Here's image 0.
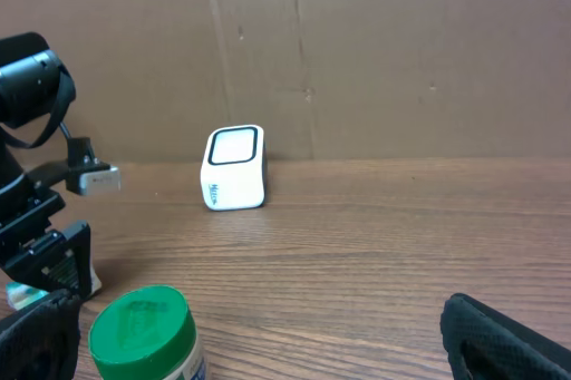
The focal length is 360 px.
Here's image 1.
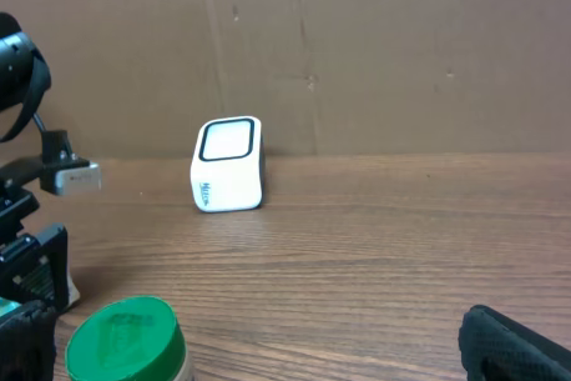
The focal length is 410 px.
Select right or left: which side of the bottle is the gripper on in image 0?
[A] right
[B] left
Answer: A
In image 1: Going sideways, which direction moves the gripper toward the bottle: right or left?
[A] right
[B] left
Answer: B
